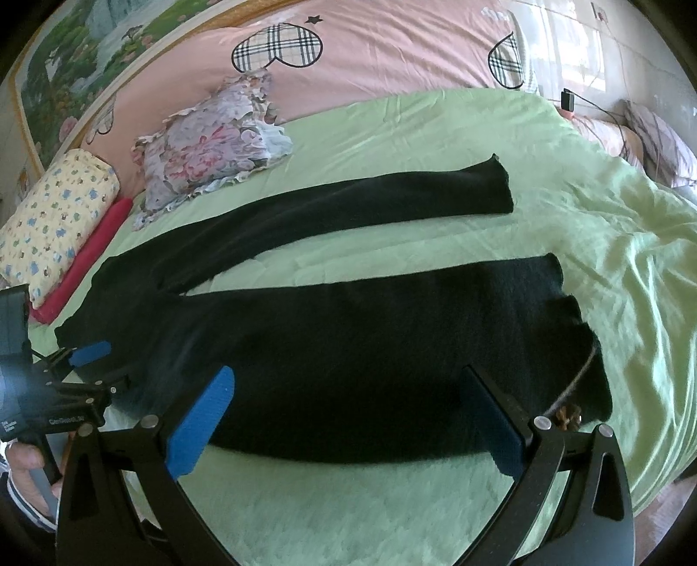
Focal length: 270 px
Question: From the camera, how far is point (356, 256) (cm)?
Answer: Roughly 22.0 centimeters.

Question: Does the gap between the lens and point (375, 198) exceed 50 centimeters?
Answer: no

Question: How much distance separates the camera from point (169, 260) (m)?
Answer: The depth is 0.324 meters.

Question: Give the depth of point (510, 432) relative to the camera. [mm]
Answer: Approximately 62 millimeters.

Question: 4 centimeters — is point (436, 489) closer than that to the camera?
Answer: no

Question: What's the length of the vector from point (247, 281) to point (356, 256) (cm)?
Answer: It's about 10.6 centimeters.

